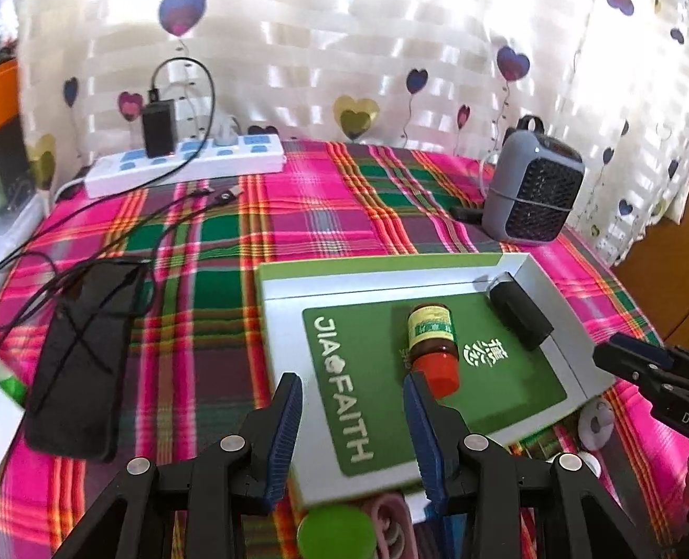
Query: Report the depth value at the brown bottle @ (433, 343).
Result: 18.1 centimeters
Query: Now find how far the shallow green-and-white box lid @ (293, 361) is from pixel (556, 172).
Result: 31.0 centimeters
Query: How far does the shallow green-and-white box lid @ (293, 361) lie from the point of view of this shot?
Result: 19.2 centimeters
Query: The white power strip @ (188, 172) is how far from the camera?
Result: 32.9 centimeters
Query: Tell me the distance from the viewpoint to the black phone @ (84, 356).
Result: 15.7 centimeters
